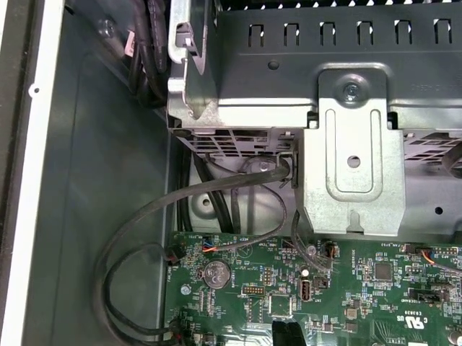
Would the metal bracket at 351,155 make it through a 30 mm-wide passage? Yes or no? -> No
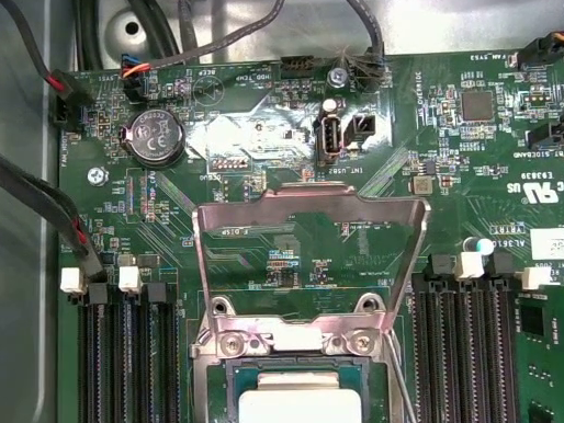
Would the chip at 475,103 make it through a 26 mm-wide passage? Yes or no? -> Yes
